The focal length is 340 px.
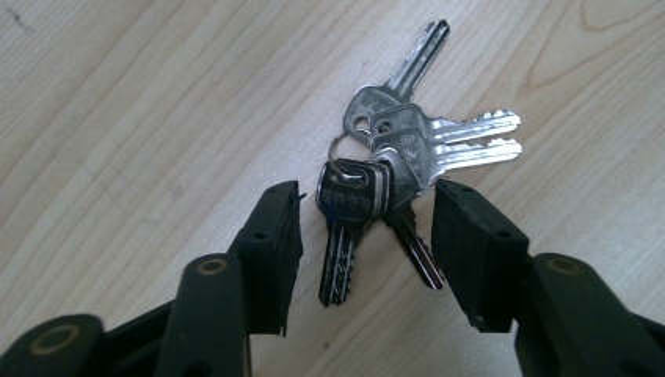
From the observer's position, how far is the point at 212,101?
0.427ft

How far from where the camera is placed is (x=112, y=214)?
133 mm

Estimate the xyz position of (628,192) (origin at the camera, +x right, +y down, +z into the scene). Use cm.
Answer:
(9.9, 0.1, 11.4)

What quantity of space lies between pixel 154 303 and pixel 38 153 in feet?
0.256

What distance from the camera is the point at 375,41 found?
0.408 feet

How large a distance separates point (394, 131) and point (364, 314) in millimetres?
66

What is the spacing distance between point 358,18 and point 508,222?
9.2 centimetres

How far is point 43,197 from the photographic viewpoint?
5.37 inches

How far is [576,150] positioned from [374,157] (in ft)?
0.228

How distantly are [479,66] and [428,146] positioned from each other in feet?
0.112

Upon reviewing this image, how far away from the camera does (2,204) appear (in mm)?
138

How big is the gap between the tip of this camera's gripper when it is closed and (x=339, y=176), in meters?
0.014

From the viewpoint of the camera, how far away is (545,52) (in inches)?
4.65

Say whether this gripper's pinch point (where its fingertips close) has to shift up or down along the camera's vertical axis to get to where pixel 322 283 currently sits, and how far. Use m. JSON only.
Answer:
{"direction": "down", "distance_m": 0.027}

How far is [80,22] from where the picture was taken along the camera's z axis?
137mm

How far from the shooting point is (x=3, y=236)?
13.8 cm

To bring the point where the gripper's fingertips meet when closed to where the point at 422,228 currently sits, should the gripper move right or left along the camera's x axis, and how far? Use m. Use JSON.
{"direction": "right", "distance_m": 0.022}

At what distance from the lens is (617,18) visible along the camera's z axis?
0.381 ft

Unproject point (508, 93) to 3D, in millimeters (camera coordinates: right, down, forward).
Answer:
(62, -33, 119)

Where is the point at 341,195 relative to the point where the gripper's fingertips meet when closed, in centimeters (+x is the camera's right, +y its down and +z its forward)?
(-0.7, -0.5, 0.3)

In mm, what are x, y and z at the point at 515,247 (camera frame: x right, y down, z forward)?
(37, 12, 68)

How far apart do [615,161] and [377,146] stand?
81 mm
